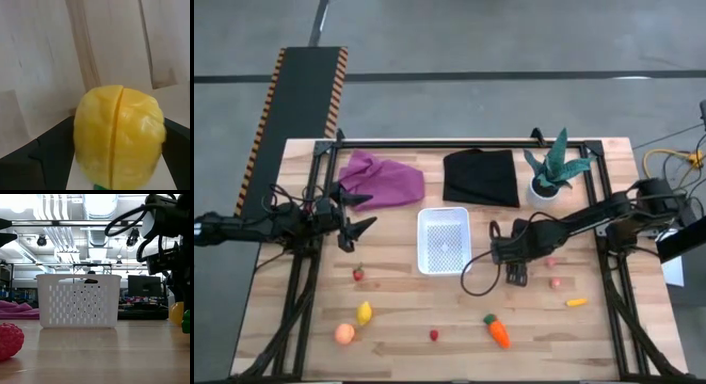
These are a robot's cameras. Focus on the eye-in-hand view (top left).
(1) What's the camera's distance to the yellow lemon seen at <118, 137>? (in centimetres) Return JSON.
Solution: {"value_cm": 7.9}
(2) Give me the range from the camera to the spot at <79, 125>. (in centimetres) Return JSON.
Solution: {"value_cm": 8.6}
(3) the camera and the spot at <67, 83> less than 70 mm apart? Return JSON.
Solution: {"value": false}
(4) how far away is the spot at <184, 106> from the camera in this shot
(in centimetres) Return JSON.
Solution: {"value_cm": 11.4}
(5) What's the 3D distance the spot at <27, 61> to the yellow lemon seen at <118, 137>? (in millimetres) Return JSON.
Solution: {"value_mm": 71}
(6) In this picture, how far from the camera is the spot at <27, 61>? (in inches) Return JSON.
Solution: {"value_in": 4.2}
